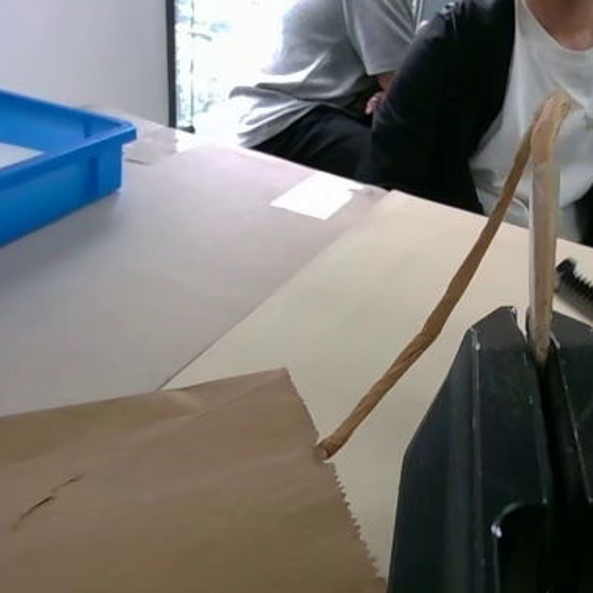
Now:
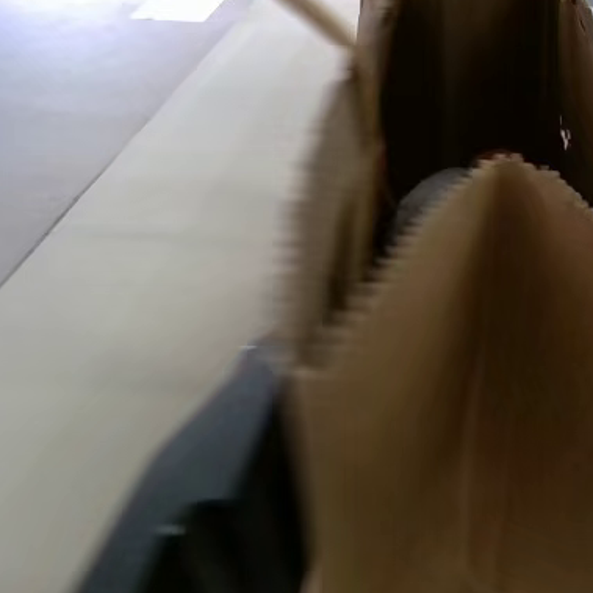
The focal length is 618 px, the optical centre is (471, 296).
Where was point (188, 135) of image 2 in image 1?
[278, 334]
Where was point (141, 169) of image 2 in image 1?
[230, 360]
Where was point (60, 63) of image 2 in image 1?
[202, 238]
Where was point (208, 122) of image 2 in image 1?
[297, 325]
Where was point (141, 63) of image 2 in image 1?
[264, 252]
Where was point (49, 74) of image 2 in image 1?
[191, 248]
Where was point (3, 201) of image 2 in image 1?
[118, 365]
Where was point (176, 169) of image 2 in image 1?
[257, 367]
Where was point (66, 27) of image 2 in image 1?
[218, 204]
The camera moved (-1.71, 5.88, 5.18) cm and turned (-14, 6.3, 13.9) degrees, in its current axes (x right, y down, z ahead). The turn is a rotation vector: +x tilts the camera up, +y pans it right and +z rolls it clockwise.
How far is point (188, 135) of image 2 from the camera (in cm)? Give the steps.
In image 1: (278, 334)
Lens distortion: small
With the camera's turn undone = (278, 334) rotated by (14, -6.3, -13.9) degrees = (196, 238)
Disparity in y = 238 - 135 = 103 px
Pixels from centre = 238 - 296 = -58 px
Depth = (focal length × move down - pixels from centre × move ahead) / disparity = (618 × 5.88 - (-58) × 5.18) / 103 = (3633.84 - (-300.44)) / 103 = 3934.28 / 103 = 38.2 cm
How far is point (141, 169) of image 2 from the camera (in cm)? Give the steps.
In image 1: (230, 360)
Lens distortion: small
With the camera's turn undone = (230, 360) rotated by (14, -6.3, -13.9) degrees = (156, 276)
Disparity in y = 276 - 169 = 107 px
Pixels from centre = 276 - 296 = -20 px
Depth = (focal length × move down - pixels from centre × move ahead) / disparity = (618 × 5.88 - (-20) × 5.18) / 107 = (3633.84 - (-103.6)) / 107 = 3737.44 / 107 = 34.9 cm
